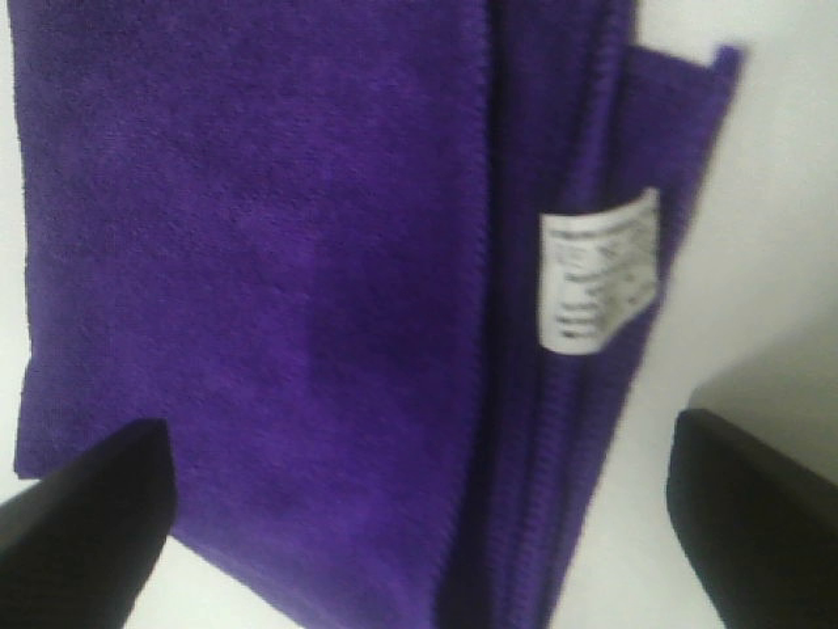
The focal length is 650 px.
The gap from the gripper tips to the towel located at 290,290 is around 4.6 centimetres.
